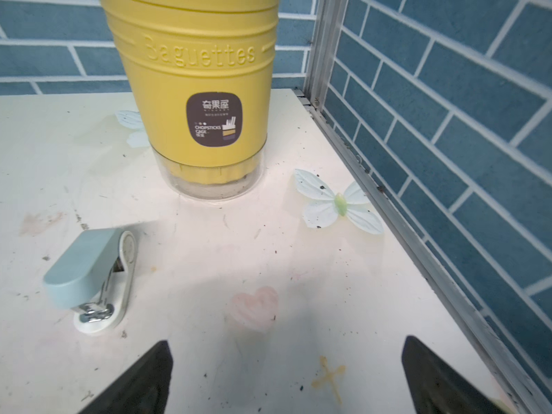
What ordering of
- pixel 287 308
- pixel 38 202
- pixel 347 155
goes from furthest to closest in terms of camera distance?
pixel 347 155 → pixel 38 202 → pixel 287 308

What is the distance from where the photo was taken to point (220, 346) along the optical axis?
0.159 meters

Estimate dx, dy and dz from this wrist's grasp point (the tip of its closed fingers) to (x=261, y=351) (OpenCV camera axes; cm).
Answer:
(-1.3, 4.1, 6.7)

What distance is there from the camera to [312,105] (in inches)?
16.89

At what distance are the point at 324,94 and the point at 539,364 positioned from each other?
1.475ft

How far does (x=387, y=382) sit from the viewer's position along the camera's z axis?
15.7cm

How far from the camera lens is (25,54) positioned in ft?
1.022

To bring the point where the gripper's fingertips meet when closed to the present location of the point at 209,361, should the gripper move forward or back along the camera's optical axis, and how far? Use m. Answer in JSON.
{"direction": "forward", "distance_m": 0.060}

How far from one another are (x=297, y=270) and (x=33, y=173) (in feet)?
0.899

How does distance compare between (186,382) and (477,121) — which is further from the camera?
(477,121)

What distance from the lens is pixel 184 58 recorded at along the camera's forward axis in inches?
5.65

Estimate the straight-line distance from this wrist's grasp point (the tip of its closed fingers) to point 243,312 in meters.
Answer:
0.090

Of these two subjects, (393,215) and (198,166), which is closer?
(198,166)

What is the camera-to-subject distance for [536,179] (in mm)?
187

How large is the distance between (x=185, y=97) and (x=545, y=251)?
30.3cm

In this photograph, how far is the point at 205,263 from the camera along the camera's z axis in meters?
0.197

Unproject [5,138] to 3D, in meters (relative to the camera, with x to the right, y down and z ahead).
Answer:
(-0.295, -0.069, 0.263)

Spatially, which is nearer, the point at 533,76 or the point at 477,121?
the point at 533,76

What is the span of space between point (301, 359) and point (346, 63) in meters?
0.412

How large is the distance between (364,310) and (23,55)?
0.490m

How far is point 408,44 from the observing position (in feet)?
0.931

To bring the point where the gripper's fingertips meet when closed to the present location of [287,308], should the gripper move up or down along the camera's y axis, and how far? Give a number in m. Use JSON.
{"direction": "down", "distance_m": 0.022}

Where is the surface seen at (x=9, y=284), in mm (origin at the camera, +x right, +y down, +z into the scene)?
(-192, 52, 171)

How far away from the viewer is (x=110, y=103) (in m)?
0.330

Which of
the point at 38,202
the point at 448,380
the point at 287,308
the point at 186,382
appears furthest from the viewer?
the point at 38,202

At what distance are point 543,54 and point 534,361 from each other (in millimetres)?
243

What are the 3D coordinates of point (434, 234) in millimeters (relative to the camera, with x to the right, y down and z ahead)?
(196, 32, 282)
